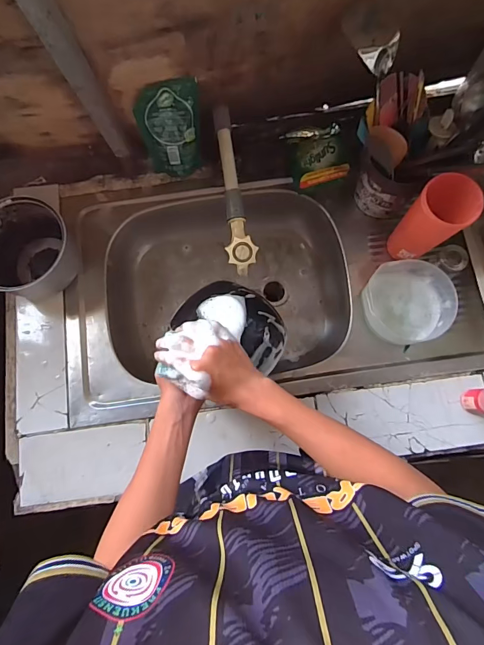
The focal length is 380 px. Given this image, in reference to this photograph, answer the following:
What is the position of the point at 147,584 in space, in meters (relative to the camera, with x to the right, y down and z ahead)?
(-0.068, 0.190, 0.278)

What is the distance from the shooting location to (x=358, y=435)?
454 mm

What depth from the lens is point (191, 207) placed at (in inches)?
32.61

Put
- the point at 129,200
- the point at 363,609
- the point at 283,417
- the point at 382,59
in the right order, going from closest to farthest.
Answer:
the point at 363,609 → the point at 283,417 → the point at 382,59 → the point at 129,200

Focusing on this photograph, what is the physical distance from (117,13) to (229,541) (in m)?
0.639

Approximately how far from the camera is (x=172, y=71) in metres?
0.623

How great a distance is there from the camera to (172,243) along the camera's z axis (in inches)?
33.77

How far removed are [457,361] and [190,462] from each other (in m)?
0.511

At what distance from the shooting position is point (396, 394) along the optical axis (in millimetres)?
680

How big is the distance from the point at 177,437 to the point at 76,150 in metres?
0.679

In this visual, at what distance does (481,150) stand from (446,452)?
1.615 ft

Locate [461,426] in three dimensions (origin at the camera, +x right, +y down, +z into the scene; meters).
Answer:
(0.379, 0.180, 0.662)

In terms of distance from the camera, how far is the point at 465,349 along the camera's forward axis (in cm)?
70.4

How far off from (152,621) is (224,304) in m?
0.386

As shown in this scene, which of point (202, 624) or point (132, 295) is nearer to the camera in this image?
point (202, 624)

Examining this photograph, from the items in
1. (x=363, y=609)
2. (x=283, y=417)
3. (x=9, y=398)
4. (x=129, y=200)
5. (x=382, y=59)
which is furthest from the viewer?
(x=129, y=200)

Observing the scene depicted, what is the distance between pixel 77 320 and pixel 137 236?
225mm

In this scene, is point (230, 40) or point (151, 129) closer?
point (230, 40)

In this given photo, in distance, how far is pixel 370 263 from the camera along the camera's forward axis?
758 millimetres

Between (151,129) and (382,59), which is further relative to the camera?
(151,129)

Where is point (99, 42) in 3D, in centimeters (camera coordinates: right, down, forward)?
(-20.1, -39.7, 54.4)

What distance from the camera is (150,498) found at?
1.454 ft

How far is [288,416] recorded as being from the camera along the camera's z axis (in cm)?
47.1
